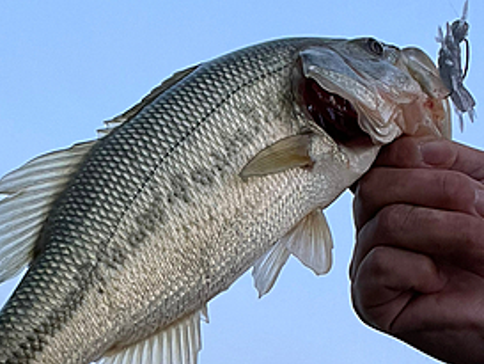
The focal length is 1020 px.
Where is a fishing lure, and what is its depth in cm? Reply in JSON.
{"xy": [454, 64], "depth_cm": 66.1}
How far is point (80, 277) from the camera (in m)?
0.556
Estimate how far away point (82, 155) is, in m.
0.611
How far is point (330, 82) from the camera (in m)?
0.610
